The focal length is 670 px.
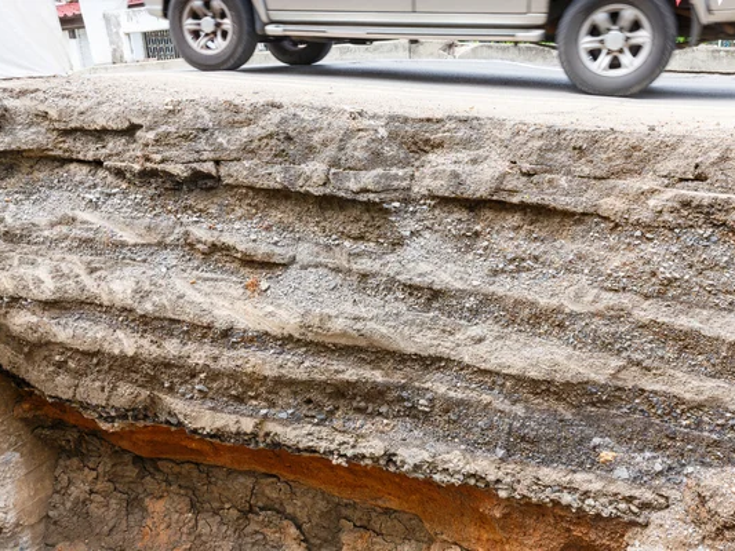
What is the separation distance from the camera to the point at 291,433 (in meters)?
3.39

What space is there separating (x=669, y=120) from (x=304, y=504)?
2.92 meters

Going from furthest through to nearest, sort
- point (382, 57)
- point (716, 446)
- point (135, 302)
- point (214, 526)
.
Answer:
point (382, 57)
point (214, 526)
point (135, 302)
point (716, 446)

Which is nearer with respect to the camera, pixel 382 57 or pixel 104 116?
pixel 104 116

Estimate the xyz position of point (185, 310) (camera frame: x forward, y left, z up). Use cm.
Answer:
(343, 93, -18)

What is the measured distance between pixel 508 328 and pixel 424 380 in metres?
0.47

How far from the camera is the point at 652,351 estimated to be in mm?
2833

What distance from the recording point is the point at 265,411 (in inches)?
135

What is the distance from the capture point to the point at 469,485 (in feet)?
10.4

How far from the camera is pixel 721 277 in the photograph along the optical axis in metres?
2.74

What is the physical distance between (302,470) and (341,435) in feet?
2.11

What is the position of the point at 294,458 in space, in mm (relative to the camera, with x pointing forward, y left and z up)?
(3749, 408, -1023)

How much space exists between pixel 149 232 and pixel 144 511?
76.7 inches

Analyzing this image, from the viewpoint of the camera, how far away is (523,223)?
9.95 feet

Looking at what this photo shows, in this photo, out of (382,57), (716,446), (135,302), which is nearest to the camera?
(716,446)

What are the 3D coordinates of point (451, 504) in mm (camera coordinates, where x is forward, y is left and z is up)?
(3450, -436, -1189)

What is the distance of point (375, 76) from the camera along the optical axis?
5488 millimetres

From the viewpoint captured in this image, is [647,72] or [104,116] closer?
[104,116]

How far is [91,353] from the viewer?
3.69 m

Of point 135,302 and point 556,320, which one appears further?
point 135,302

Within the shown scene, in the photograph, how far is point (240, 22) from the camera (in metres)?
5.24

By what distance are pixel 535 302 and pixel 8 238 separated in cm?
291

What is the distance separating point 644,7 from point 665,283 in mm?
2313
